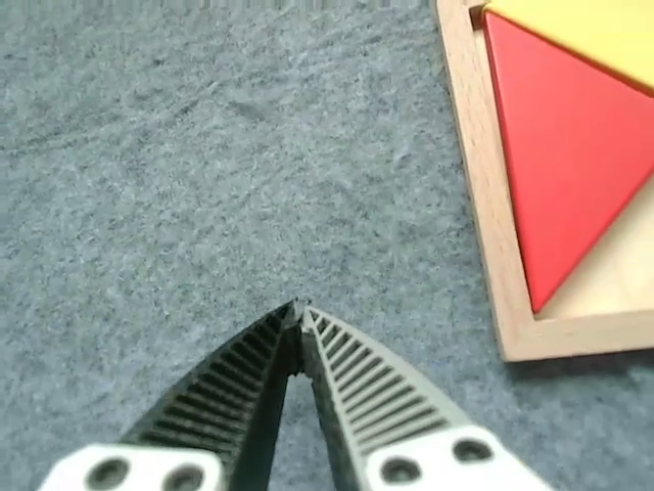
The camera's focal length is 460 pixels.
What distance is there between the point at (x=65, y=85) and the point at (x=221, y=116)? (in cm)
7.9 centimeters

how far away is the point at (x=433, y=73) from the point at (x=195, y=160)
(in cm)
9.1 centimeters

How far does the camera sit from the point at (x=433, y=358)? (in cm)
13.8 centimeters

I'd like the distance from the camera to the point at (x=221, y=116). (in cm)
17.5 centimeters

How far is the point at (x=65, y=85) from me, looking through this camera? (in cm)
19.9 centimeters

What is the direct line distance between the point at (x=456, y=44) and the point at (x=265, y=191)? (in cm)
7.9 centimeters

